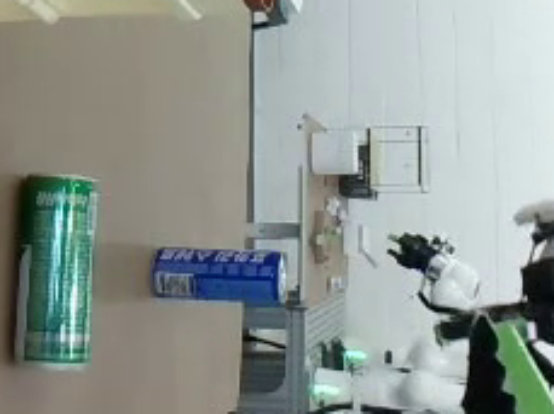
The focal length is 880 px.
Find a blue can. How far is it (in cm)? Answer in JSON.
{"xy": [187, 272], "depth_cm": 85.0}
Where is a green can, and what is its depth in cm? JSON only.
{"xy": [59, 211], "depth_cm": 58.3}
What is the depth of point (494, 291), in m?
4.080
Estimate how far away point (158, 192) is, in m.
0.874
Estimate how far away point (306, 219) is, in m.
2.696
